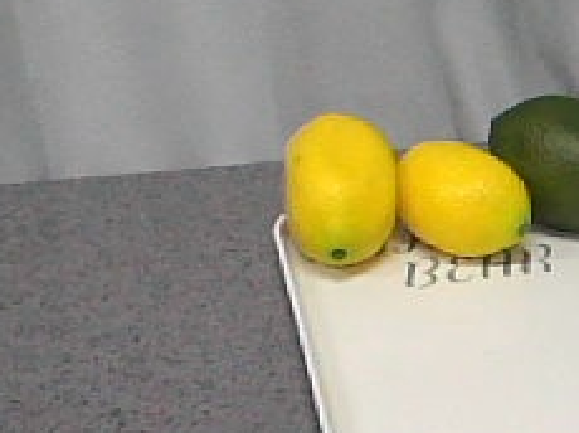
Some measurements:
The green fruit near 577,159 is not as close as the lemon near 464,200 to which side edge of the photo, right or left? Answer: left
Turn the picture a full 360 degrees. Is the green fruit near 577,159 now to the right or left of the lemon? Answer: right
